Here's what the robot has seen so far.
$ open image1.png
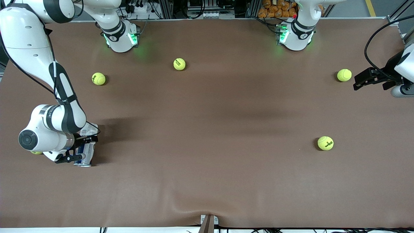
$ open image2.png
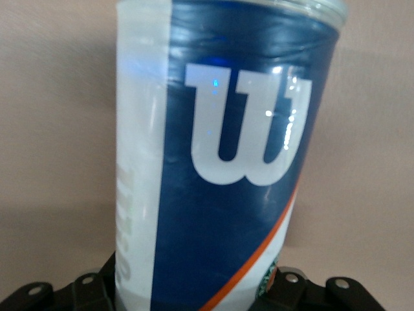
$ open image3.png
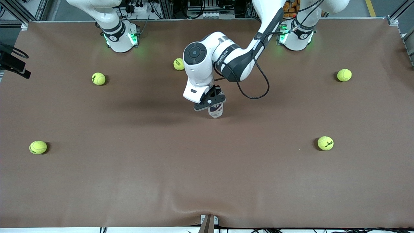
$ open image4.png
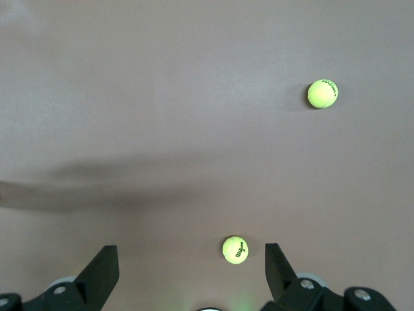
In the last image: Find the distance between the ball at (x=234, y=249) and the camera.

0.640m.

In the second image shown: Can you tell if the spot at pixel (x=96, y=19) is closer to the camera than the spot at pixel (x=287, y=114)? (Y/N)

N.

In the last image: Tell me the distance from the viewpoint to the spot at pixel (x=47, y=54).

0.623m.

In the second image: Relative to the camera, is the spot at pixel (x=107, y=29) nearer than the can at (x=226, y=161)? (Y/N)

N.

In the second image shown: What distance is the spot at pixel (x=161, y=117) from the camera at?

0.080m.

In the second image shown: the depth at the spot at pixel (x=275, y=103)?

0.081m.

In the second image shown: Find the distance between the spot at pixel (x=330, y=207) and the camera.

0.151m.

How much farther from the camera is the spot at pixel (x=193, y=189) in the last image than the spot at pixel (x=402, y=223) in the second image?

0.524m.

